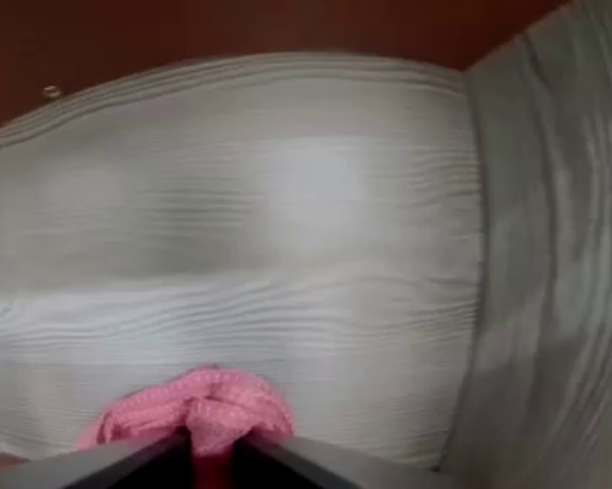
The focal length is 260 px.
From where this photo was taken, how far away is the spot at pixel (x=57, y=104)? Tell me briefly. Around 7.6 cm.
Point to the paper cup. No paper cup in view, so I can't say.
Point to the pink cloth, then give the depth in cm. (x=195, y=420), 7.8 cm
